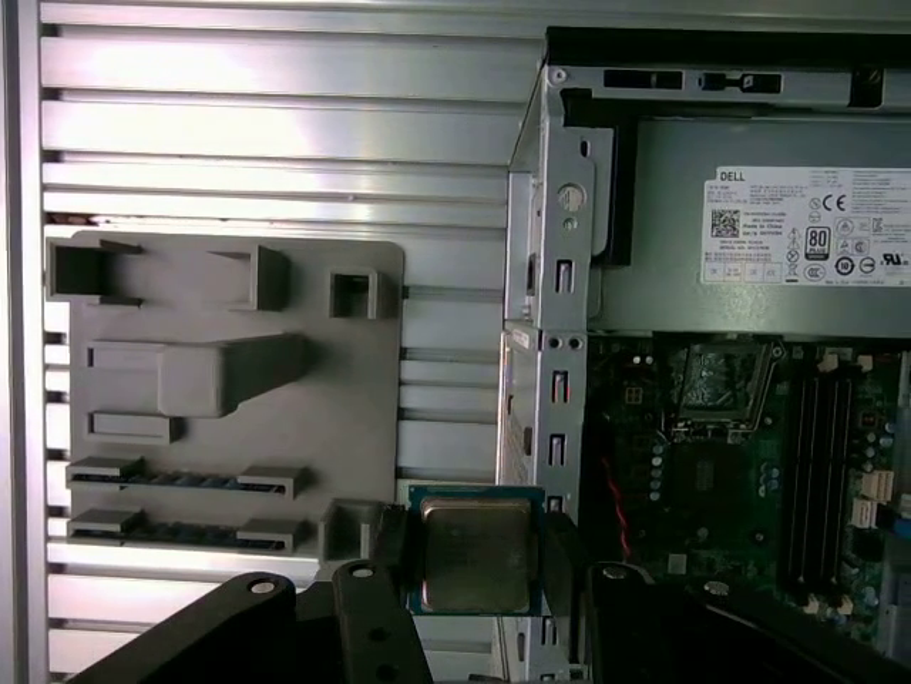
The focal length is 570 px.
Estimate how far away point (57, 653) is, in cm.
39.5
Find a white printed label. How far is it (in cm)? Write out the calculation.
Position in the image: (779, 224)
Endpoints: (806, 284), (807, 168)
Size in pixels = √((807 - 806)² + (284 - 168)²) = 116 px
Real size ≈ 4.2 cm
Distance = focal length × real size / size in pixels = 570 × 4.2 / 116 = 20.6 cm
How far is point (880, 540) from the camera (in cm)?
35.2
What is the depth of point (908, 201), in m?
0.20
